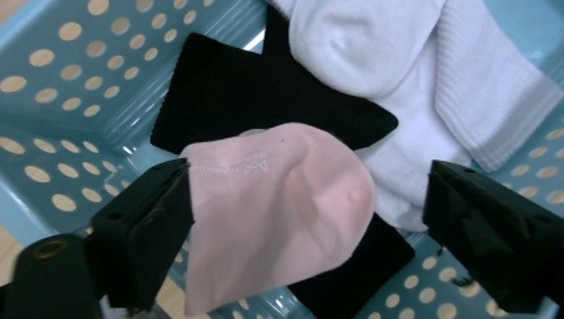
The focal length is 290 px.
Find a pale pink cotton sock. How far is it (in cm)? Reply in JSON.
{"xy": [282, 192], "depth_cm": 13.9}
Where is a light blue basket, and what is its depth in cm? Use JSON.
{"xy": [88, 51], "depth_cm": 12.5}
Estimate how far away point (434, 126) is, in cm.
17.8
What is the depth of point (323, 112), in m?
0.155
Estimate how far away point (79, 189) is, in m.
0.123
